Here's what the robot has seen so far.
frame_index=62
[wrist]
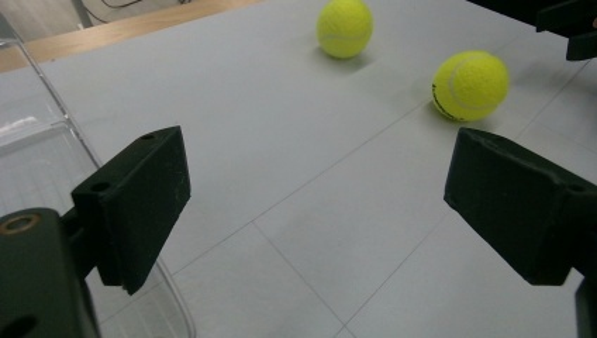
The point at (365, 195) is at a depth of 0.24 m.
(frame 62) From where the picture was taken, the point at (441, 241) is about 0.22 m away.
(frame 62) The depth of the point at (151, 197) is 0.08 m.
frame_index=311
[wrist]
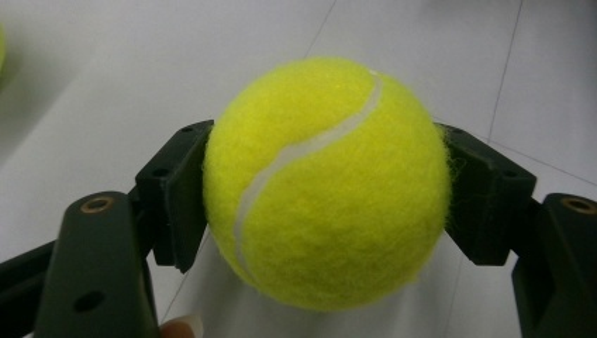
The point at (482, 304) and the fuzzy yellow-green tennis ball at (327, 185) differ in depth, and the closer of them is the fuzzy yellow-green tennis ball at (327, 185).
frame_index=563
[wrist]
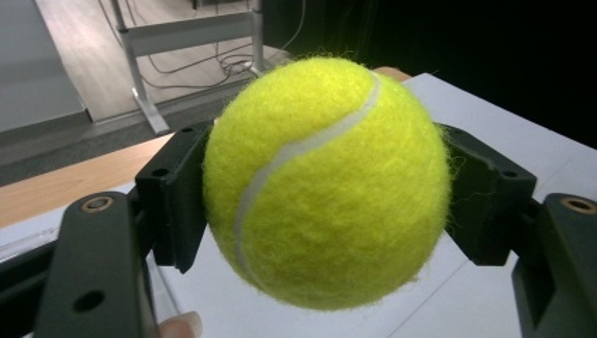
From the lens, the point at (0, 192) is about 0.37 m away.
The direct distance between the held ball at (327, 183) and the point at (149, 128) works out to 1.73 m.
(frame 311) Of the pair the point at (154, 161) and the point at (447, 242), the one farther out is the point at (447, 242).
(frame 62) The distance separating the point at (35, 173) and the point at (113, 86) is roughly 0.12 m.
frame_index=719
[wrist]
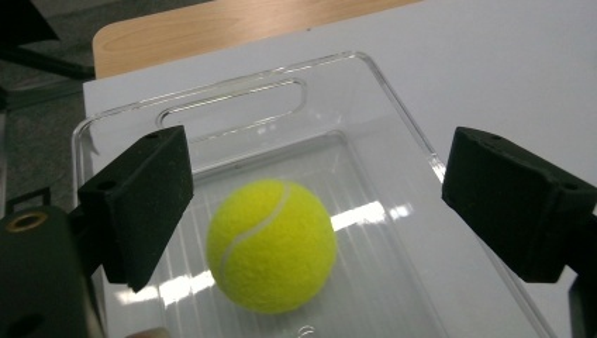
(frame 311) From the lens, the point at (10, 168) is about 0.11 m away.
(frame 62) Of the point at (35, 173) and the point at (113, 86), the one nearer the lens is the point at (35, 173).
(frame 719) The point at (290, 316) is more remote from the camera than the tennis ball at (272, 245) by 0.04 m.
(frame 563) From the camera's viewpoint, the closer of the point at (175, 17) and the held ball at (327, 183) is the held ball at (327, 183).
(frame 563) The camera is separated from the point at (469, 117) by 0.53 m.
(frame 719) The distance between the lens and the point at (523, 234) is 0.07 m.
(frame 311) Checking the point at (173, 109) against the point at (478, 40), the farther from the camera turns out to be the point at (478, 40).
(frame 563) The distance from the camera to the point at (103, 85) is 1.90 m.
